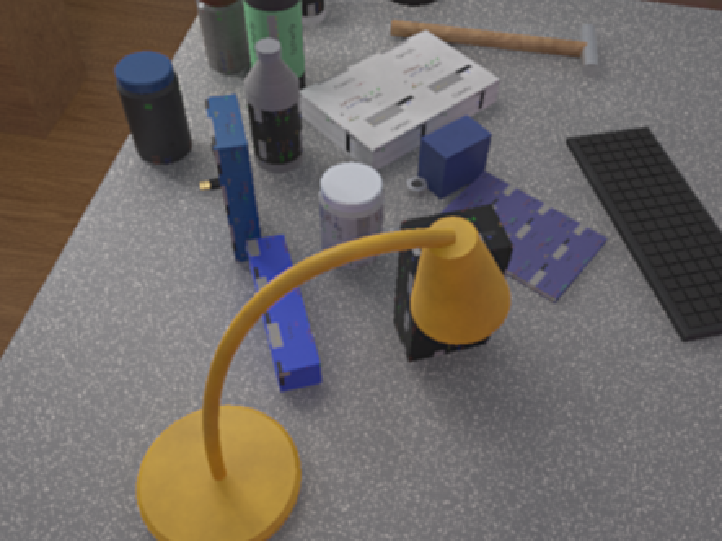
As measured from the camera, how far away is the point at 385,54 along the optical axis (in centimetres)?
110.8

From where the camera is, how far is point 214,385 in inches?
22.72

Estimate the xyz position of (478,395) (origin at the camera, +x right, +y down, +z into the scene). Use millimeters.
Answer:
(128, 136, 782)

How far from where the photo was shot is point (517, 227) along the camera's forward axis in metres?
0.930

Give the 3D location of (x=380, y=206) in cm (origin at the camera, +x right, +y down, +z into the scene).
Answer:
(2.3, -7.3, 83.3)

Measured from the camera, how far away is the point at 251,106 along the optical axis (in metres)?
0.929

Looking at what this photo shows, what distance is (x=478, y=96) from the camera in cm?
106.6

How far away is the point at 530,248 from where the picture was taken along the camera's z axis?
907 millimetres

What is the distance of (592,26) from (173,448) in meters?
0.940

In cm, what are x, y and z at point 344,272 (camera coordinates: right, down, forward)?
(-1.9, 0.3, 89.0)

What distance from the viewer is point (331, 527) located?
688mm

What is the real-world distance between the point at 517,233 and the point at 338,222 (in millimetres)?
244

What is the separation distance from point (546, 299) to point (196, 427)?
43.0cm

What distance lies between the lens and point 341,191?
819 mm

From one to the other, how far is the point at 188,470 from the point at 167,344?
16.6cm

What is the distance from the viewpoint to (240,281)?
0.880 m
